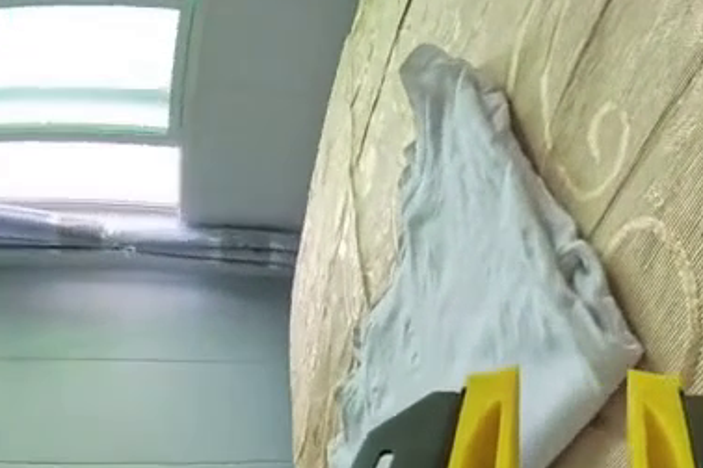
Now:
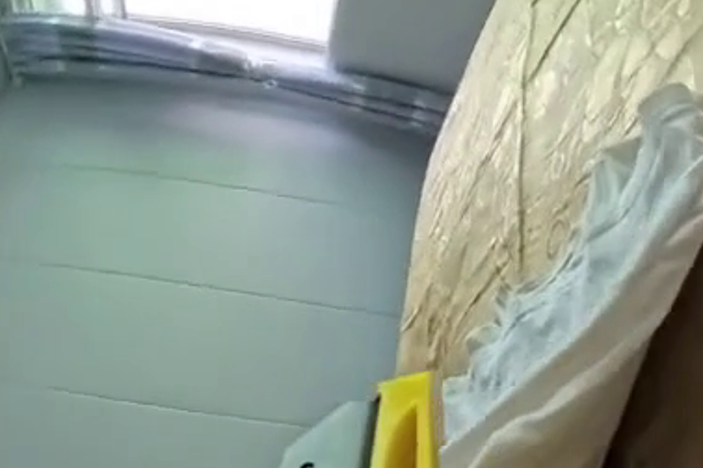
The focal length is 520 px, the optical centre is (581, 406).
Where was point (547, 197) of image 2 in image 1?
[382, 252]
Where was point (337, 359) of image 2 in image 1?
out of view
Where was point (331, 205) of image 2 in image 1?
[205, 362]
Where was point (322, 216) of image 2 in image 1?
[198, 375]
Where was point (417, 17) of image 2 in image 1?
[257, 164]
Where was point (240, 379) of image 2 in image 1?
out of view
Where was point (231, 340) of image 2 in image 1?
out of view
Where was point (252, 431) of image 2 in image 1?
out of view
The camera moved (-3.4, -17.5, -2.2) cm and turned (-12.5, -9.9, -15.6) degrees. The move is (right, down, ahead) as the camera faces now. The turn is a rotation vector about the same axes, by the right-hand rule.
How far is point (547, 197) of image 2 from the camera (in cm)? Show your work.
Match in image 1: (382, 252)
Lens distortion: too large to triangulate
Depth by eye ≈ 78.9 cm
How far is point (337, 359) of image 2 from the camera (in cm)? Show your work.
Match in image 1: out of view, so can't triangulate
Depth by eye ≈ 276.1 cm
